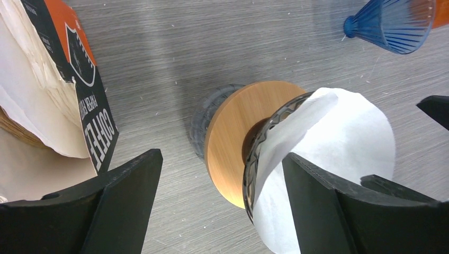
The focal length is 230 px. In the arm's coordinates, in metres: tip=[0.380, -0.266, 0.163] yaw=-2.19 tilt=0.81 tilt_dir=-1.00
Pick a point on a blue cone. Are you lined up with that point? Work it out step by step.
Blue cone: pixel (392, 22)
Spot straight below the gripper: (204, 144)
Gap right in the image ≈ 0.275 m
Gap up in the image ≈ 0.138 m
Image right, in the arm's axes = (cos(yaw), sin(yaw)) = (cos(-2.19), sin(-2.19)) = (-0.580, -0.814)
Image up, in the arm's axes = (-sin(yaw), cos(yaw)) = (0.814, -0.580)
Move = gap right × image right + gap up × image up = 0.275 × (-0.580, -0.814) + 0.138 × (0.814, -0.580) = (-0.047, -0.304) m
Target = tip + move = (0.380, -0.266) + (-0.047, -0.304) = (0.333, -0.570) m
Distance to move = √((-0.047)² + (-0.304)²) = 0.308 m
Lined up (within 0.02 m)? 0.308 ≥ 0.02, so no
